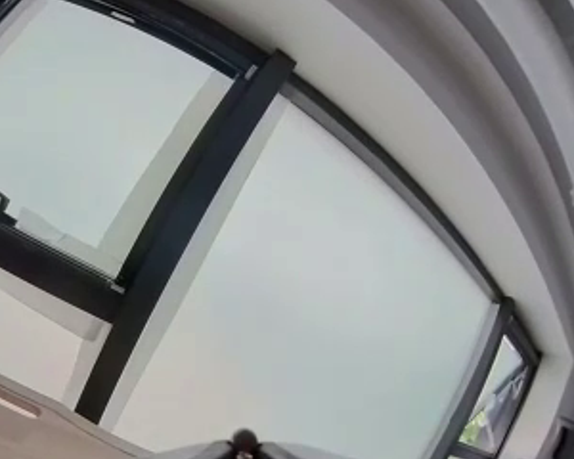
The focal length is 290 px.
Prompt: Can you tell how far the point at (247, 174) is from the camera?
Response: 91.8 cm

Prompt: Let me know whether the point at (27, 446) is farther from the camera than 47 cm. (yes/no)
Response: no

Prompt: What's the distance from my viewpoint to the point at (416, 299)?
Response: 121.1 cm

Prompt: Estimate the distance that separates the point at (467, 180) and the point at (416, 299).
Response: 52.7 cm

Prompt: distance from camera to the point at (276, 213)?
Response: 95.3 cm

Prompt: Please tell me the depth of the point at (249, 293) as seen from the camera.
Response: 87.8 cm

Prompt: Give me the difference in range between the point at (467, 180) and the point at (184, 192), the first being farther.
Response: 28.8 cm

Prompt: how far away is the point at (184, 192) from the point at (276, 213)
Response: 32.7 cm

